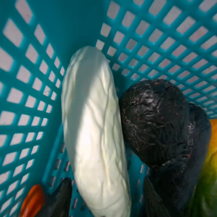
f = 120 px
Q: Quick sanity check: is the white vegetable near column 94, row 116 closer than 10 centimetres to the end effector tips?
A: Yes
